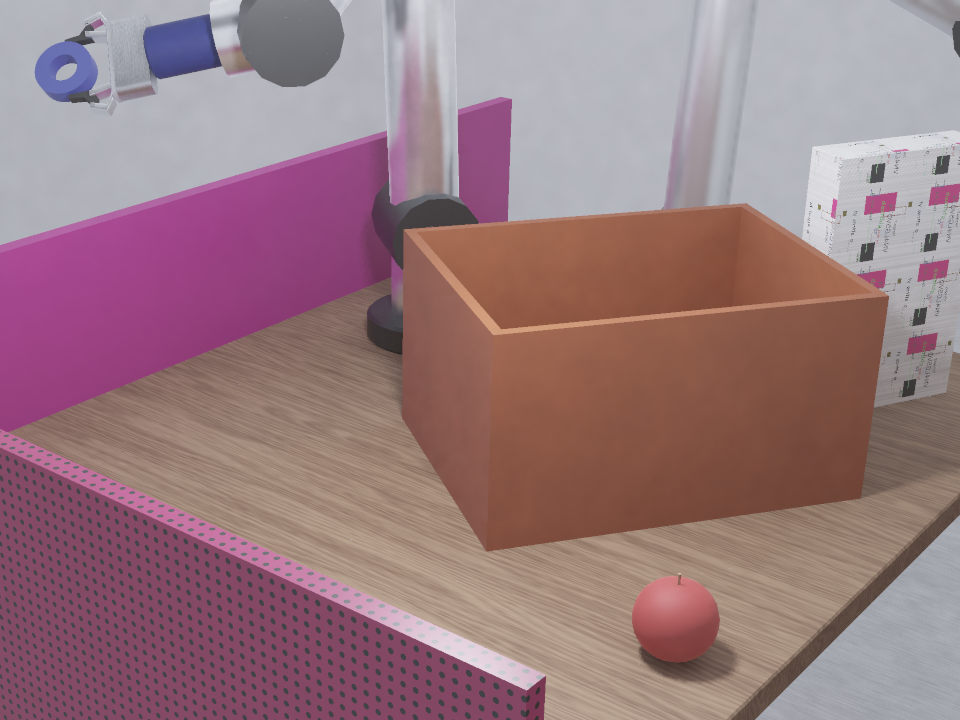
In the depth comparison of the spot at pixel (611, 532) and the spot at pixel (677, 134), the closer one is the spot at pixel (611, 532).
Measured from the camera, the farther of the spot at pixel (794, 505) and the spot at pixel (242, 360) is the spot at pixel (242, 360).
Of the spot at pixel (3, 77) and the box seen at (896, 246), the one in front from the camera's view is the box seen at (896, 246).
